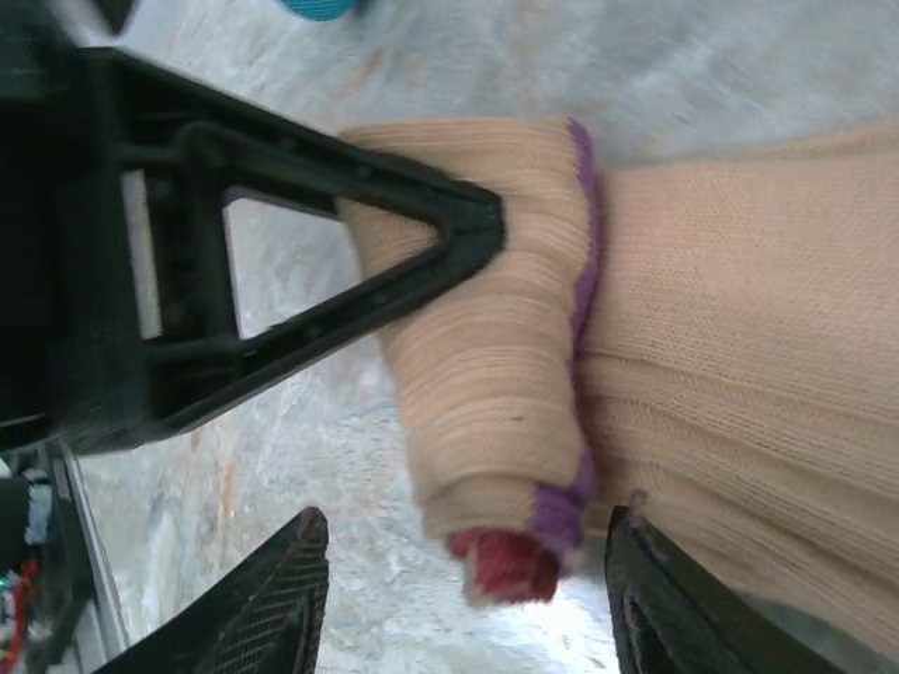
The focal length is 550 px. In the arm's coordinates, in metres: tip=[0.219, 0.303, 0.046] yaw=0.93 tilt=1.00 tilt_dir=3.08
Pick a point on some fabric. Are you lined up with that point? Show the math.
Fabric: at (503, 478)
Where the gripper would land if lowered vertically: (466, 538)
Error right in the image ≈ 0.009 m
Error up in the image ≈ 0.009 m
Image right, in the arm's axes = (cos(yaw), sin(yaw)) = (cos(0.93), sin(0.93)) = (0.598, 0.802)
Image up, in the arm's axes = (-sin(yaw), cos(yaw)) = (-0.802, 0.598)
Move = error right × image right + error up × image up = 0.009 × (0.598, 0.802) + 0.009 × (-0.802, 0.598) = (-0.002, 0.013) m
Goal = tip + move = (0.219, 0.303) + (-0.002, 0.013) = (0.217, 0.316) m
Length of the move = √((-0.002)² + 0.013²) = 0.013 m
Lined up (within 0.02 m)? 0.013 < 0.02, so yes
